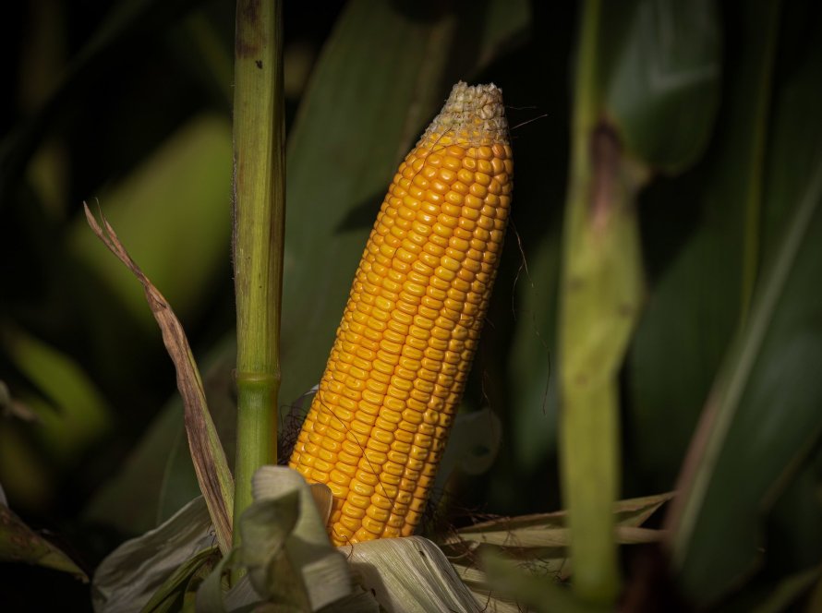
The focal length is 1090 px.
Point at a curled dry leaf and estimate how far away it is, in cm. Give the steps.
Pixel: (188, 391)
Edges: (83, 203), (230, 549)
Size in the image = sqrt((230 - 83)**2 + (549 - 203)**2) = 376 px
Actual size ~ 13.9 cm
Depth = focal length * actual size / size in the image = 1090 * 13.9 / 376 = 40.3 cm
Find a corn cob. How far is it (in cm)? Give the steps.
Pixel: (411, 322)
Edges: (341, 544), (485, 86)
Size in the image = sqrt((485 - 341)**2 + (544 - 86)**2) = 480 px
Actual size ~ 17.4 cm
Depth = focal length * actual size / size in the image = 1090 * 17.4 / 480 = 39.5 cm
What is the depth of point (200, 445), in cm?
40.1
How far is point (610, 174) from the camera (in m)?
0.302
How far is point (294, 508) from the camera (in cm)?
35.0
